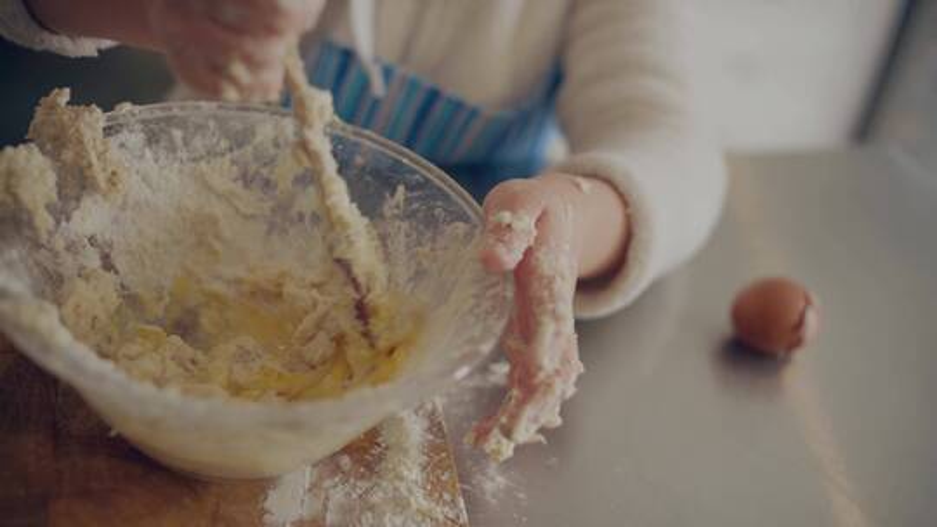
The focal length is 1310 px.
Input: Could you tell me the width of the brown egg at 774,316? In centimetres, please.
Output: 5.1 centimetres
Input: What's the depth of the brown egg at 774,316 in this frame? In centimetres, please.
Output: 86.3 centimetres
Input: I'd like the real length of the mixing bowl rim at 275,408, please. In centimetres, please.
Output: 21.2 centimetres
